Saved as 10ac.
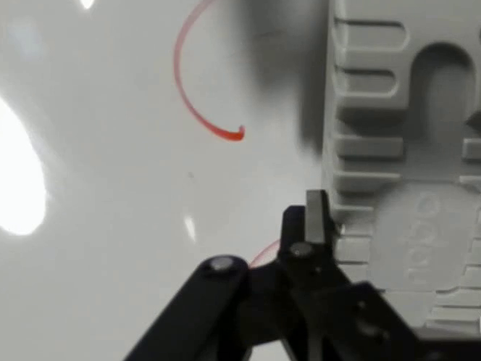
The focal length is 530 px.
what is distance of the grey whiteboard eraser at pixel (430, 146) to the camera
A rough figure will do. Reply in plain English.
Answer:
Close to 14 cm.
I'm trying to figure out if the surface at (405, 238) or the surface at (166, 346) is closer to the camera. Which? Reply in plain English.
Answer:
the surface at (166, 346)
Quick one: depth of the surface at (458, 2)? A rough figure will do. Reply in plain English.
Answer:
It's 12 cm away.
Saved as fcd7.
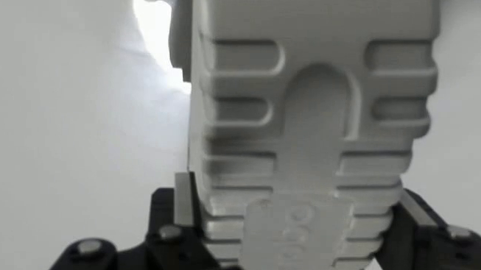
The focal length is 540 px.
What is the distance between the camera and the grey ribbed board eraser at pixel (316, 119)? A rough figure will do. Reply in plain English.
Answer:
Estimated at 14 cm.
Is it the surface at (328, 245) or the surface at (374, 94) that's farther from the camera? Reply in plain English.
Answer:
The farther one is the surface at (328, 245).
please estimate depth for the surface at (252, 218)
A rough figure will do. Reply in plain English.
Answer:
Maybe 15 cm.
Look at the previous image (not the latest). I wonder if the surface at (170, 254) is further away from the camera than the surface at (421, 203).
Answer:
yes
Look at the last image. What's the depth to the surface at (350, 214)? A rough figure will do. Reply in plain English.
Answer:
I'd estimate 16 cm.
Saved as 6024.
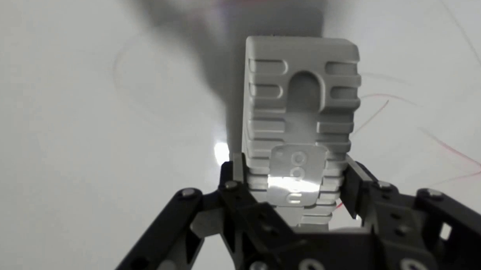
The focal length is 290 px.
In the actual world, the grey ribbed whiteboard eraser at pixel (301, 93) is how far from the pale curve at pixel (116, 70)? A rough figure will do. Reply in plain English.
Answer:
Estimated: 13 cm.
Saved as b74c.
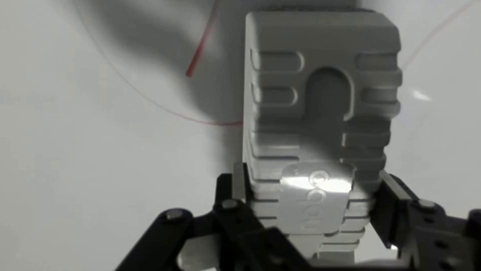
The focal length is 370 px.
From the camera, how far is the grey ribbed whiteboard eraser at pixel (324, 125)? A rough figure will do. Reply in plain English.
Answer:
It's about 14 cm away.
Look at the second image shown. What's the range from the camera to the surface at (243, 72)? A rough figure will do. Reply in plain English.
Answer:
About 13 cm.
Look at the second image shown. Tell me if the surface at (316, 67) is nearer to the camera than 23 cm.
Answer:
yes
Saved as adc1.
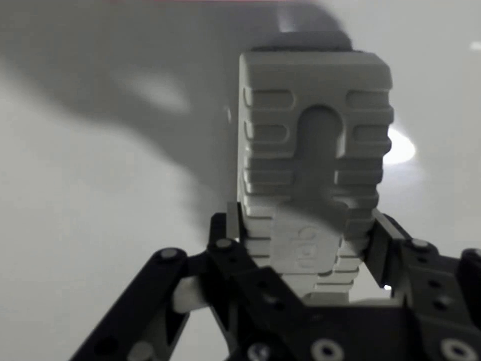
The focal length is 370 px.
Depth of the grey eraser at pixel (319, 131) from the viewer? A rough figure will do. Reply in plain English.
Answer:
That's 14 cm.
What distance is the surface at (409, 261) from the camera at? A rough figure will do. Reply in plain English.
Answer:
It's about 12 cm away.
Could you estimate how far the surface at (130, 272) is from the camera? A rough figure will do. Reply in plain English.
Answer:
The surface at (130, 272) sits about 24 cm away.
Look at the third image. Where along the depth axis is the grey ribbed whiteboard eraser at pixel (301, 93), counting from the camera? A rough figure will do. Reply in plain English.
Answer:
Approximately 14 cm.
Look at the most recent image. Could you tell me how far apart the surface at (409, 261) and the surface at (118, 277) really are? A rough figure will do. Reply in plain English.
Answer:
About 19 cm, straight-line.
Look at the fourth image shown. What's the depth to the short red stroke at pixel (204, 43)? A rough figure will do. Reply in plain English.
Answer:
Estimated at 19 cm.
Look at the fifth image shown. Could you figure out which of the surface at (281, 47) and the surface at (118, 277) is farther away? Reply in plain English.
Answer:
The surface at (118, 277), I'd say.
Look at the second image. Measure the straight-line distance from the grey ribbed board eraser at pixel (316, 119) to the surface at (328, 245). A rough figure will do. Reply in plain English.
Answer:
roughly 4 cm
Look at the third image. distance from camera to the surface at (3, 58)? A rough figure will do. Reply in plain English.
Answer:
It's roughly 19 cm from the lens.
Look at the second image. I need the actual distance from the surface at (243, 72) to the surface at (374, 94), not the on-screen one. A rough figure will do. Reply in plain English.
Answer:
The distance is about 3 cm.
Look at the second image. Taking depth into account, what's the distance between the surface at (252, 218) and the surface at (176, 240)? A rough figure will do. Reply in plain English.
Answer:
I'd say 3 cm.
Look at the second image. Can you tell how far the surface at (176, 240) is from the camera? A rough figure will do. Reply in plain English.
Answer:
Depth: 13 cm.
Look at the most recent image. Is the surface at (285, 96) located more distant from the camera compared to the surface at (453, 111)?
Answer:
no
